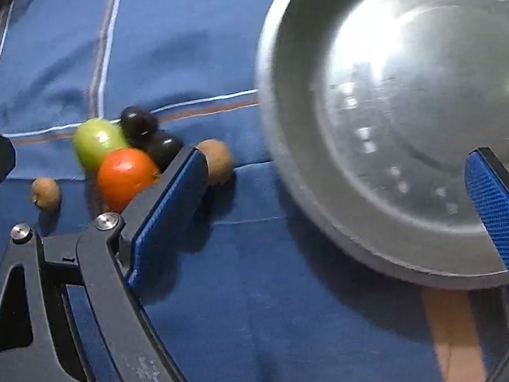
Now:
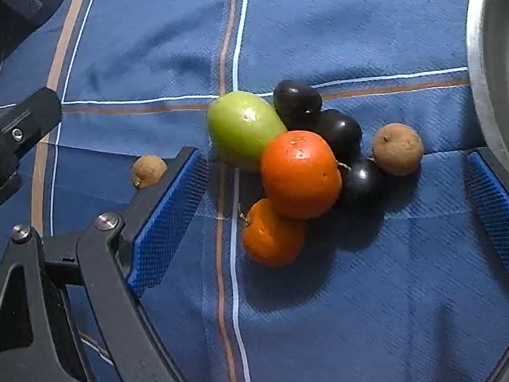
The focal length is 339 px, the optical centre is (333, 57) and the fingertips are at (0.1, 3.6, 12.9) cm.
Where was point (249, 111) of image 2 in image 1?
[101, 134]
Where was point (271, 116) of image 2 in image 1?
[118, 138]
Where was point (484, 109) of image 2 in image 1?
[269, 125]
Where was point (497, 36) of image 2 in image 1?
[302, 53]
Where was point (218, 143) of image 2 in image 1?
[82, 164]
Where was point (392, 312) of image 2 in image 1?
[232, 310]
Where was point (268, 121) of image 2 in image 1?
[115, 142]
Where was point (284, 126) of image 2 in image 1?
[127, 146]
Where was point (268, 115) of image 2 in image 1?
[115, 138]
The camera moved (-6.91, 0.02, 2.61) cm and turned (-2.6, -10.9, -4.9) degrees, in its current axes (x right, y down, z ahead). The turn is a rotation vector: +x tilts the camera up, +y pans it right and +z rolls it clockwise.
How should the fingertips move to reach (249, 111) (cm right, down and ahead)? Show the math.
Same point in image 1: (101, 134)
Lens distortion: too large to triangulate
Estimated depth ≈ 16.7 cm
Right of the camera ≈ -4.3 cm
Down from the camera ≈ 2.7 cm
From the fingertips = (right, down, depth) - fingertips = (-4.3, 2.7, 16.7) - (0.1, 3.6, 12.9) = (-4.4, -0.9, 3.8) cm
If I closed now, would that point be between the fingertips? no
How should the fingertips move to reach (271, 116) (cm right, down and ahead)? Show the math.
Same point in image 1: (118, 138)
Lens distortion: too large to triangulate
Estimated depth ≈ 17.0 cm
Right of the camera = (x - centre x) · depth / focal length = (271 - 333) · 17.0 / 339 = -3.1 cm
Down from the camera = (y - centre y) · depth / focal length = (116 - 57) · 17.0 / 339 = 3.0 cm
From the fingertips = (right, down, depth) - fingertips = (-3.1, 3.0, 17.0) - (0.1, 3.6, 12.9) = (-3.2, -0.6, 4.1) cm
If I closed now, would that point be between the fingertips? no
